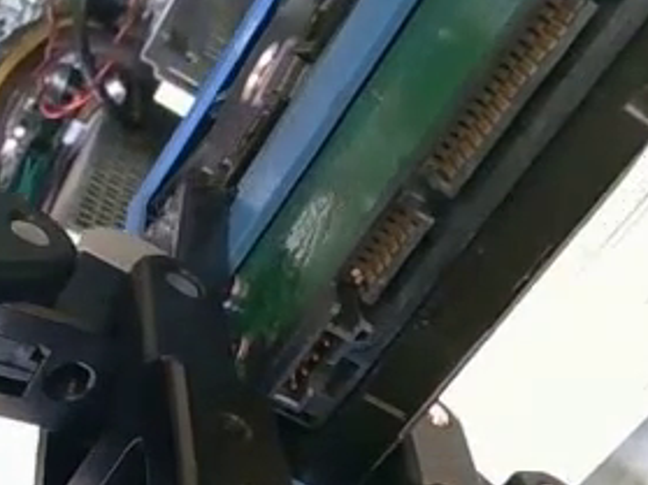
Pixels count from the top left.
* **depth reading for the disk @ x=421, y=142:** 111 mm
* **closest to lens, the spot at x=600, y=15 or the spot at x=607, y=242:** the spot at x=600, y=15
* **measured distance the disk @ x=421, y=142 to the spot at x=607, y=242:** 444 mm
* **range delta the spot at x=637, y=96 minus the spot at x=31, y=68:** -264 mm
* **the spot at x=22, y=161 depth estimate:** 421 mm
